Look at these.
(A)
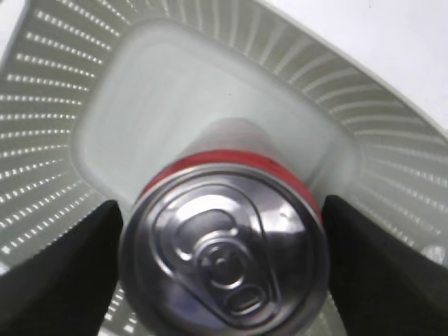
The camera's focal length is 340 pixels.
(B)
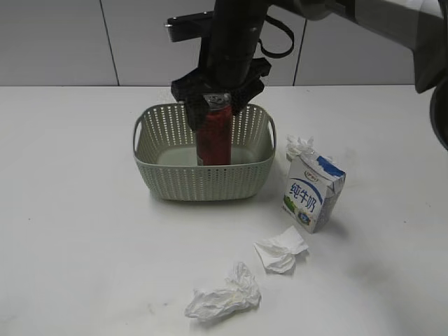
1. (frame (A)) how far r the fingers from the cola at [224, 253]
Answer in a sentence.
Distance from the claw tips to the cola at [224, 253] is estimated at 3.1 cm.
